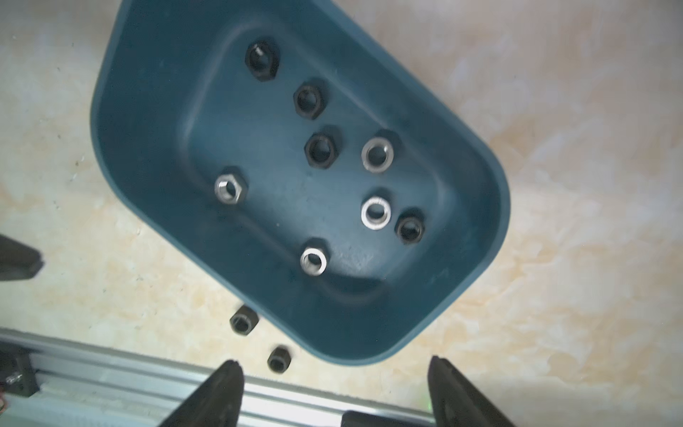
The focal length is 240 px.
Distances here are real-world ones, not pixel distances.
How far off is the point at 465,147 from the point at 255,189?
16.7cm

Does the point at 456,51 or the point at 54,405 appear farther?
the point at 54,405

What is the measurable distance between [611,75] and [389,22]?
15.2 cm

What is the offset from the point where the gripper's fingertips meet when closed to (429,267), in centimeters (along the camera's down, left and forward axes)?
(-2.1, -7.1, 8.9)

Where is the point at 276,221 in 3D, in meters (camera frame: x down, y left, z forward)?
(-0.004, 0.055, 0.220)

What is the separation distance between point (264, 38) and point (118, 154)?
13.1 centimetres

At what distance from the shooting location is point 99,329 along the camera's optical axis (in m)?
0.288

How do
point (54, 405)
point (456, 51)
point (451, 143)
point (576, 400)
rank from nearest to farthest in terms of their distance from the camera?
point (451, 143) < point (456, 51) < point (576, 400) < point (54, 405)

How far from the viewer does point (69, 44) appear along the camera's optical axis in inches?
8.10

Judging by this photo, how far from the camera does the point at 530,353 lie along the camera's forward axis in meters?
0.219

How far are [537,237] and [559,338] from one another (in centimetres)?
9.3

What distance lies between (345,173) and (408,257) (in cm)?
8.7

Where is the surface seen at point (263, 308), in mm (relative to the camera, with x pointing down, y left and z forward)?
(55, 53, 172)

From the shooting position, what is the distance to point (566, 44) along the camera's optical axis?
15.9 centimetres

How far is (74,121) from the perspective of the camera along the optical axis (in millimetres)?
223

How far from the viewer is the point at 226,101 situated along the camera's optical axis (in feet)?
0.653

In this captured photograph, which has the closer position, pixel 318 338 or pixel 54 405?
pixel 318 338

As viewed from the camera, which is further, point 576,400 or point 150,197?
point 576,400

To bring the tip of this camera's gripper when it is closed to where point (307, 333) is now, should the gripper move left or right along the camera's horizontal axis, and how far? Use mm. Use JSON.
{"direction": "left", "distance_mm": 23}

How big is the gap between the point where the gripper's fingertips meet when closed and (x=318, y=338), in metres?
0.093

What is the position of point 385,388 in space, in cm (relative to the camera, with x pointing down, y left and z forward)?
(16.0, -5.1, 25.3)

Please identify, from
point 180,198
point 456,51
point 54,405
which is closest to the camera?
point 456,51

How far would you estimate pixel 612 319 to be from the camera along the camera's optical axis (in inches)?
7.90

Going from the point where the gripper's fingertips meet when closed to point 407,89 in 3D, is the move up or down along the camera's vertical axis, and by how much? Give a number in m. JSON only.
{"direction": "up", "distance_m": 0.117}

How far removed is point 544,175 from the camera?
0.181 m

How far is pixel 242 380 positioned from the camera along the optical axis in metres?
0.092

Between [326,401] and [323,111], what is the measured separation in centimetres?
27.7
